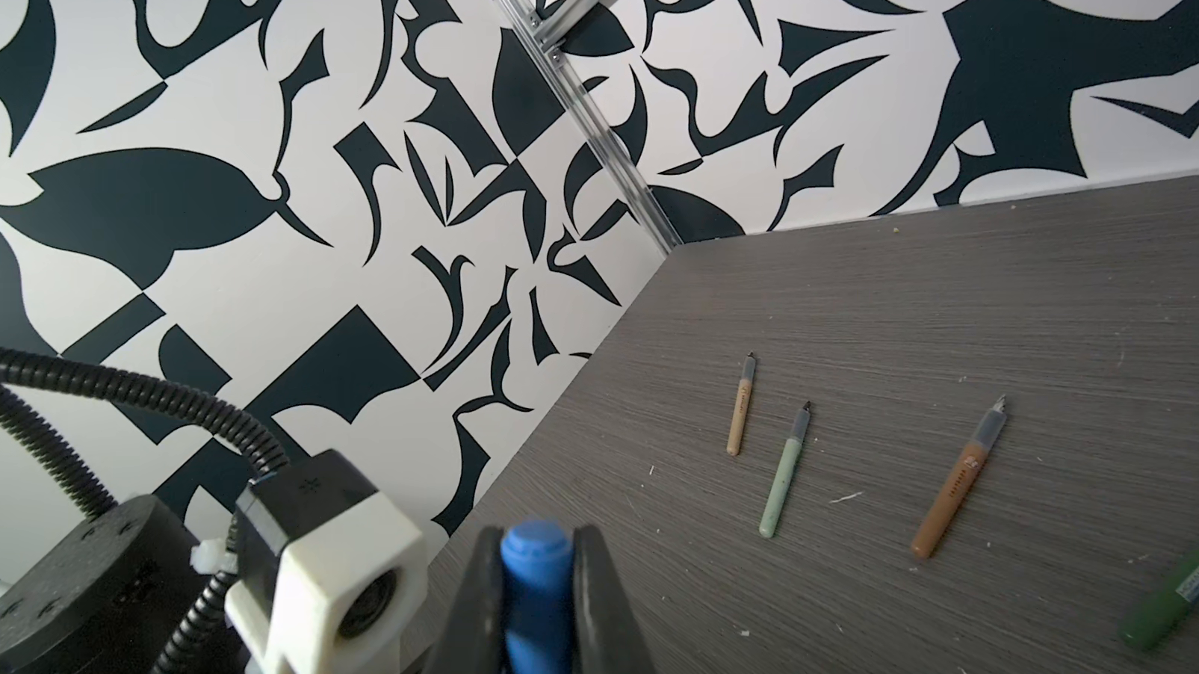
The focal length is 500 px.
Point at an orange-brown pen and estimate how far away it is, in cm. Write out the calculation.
Location: (959, 485)
Opposite edges: (917, 558), (1005, 400)
Span in the image = √((1005 − 917)² + (558 − 400)²) = 181 px
True span ≈ 12.1 cm
Depth = focal length × true span / span in the image = 500 × 12.1 / 181 = 33.4 cm
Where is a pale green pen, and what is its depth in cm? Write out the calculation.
Location: (784, 477)
Opposite edges: (765, 537), (807, 402)
Span in the image = √((807 − 765)² + (537 − 402)²) = 141 px
True span ≈ 11.8 cm
Depth = focal length × true span / span in the image = 500 × 11.8 / 141 = 41.8 cm
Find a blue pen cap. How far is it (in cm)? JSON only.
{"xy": [535, 556], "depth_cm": 7.9}
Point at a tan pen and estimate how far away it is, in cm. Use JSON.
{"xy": [740, 405], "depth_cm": 49.1}
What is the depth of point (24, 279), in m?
0.538
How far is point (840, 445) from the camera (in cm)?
40.2
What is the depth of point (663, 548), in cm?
43.7
